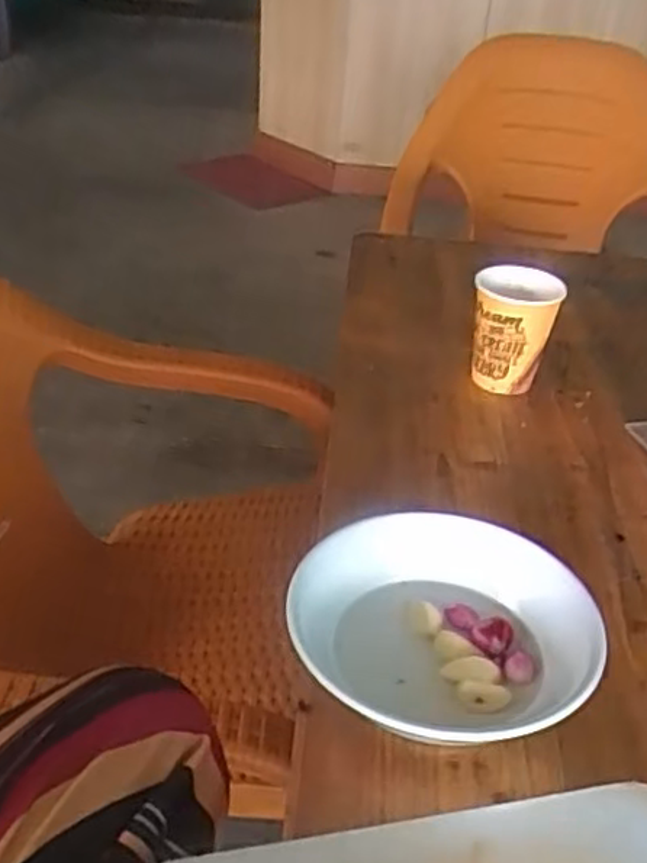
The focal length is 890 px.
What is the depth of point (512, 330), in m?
0.707
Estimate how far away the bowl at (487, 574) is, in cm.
46.9
